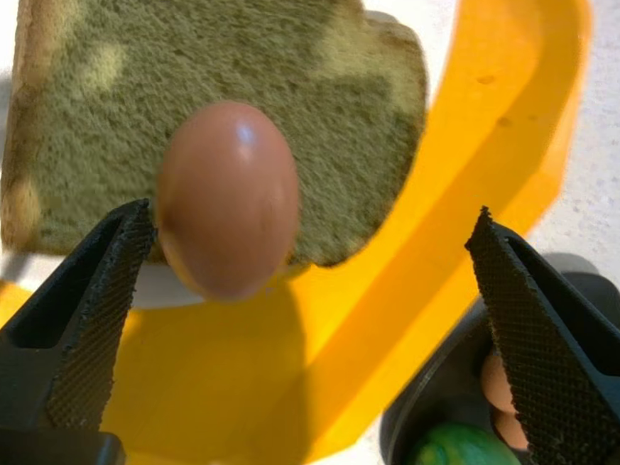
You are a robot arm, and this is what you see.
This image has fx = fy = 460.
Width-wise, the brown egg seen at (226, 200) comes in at 4.0 cm.
